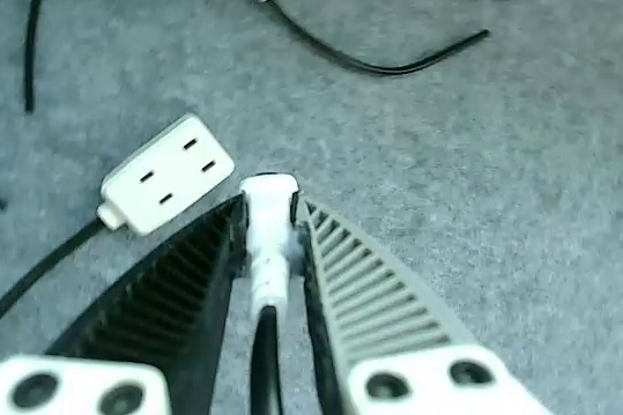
Prompt: I'd like the distance from the camera to the white plug at (184,163). Answer in inches.
Response: 8.5 inches

Prompt: Does a 0.7 inches opening suffice to grasp the white plug at (184,163) across its width?
Response: No

Prompt: How long is the white plug at (184,163) in actual size, in inches?
Response: 2.2 inches

